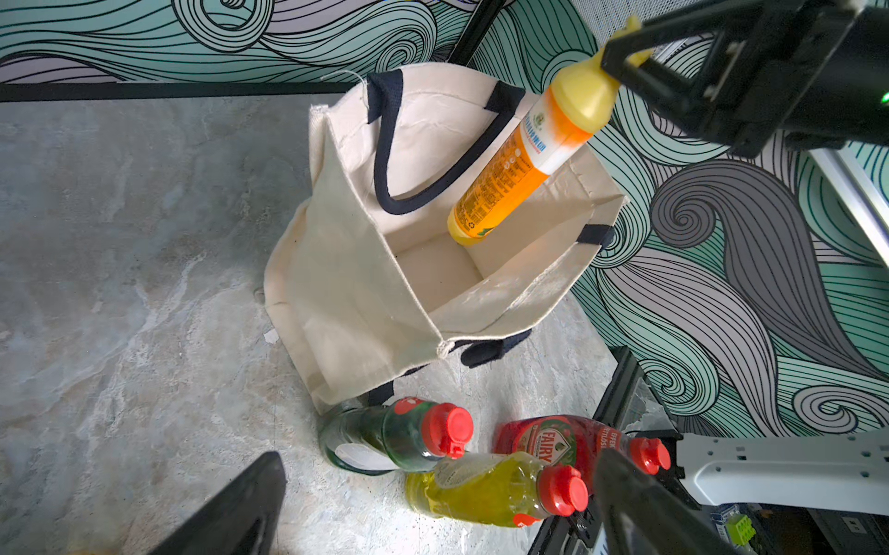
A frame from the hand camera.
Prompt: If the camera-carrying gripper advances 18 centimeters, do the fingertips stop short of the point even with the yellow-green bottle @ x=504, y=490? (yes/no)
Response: No.

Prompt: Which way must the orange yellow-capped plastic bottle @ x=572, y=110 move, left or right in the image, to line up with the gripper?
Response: Left.

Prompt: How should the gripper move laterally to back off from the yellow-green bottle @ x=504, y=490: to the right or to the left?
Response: Left.

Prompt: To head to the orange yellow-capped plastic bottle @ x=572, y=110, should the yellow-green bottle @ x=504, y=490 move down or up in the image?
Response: Up.

